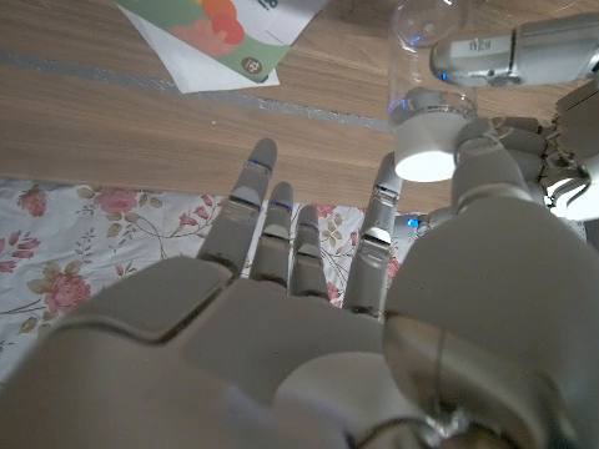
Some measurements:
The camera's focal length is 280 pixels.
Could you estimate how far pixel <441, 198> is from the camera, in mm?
Roughly 587 mm from the viewpoint.
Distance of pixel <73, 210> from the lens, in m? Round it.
I'd say 0.53 m.
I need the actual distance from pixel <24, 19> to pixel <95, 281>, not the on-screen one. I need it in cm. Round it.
Close to 35 cm.
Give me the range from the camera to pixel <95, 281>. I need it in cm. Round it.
It's about 51 cm away.
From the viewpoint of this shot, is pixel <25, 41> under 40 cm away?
Yes.
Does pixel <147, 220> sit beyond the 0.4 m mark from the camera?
Yes.
